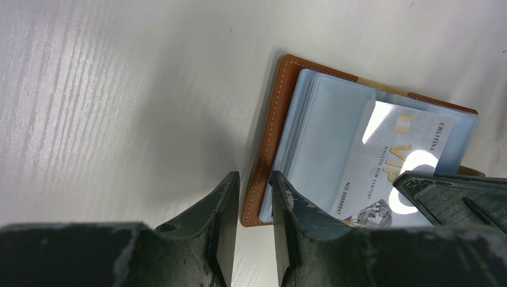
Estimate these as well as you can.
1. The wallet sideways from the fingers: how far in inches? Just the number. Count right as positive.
1.1
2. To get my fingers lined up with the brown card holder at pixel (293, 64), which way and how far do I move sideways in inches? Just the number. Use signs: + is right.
0.9
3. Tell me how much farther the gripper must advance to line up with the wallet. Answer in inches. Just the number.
1.5
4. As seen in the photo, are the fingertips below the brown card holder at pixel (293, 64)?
yes
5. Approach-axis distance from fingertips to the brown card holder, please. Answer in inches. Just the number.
1.7
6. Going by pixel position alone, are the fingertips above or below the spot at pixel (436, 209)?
above
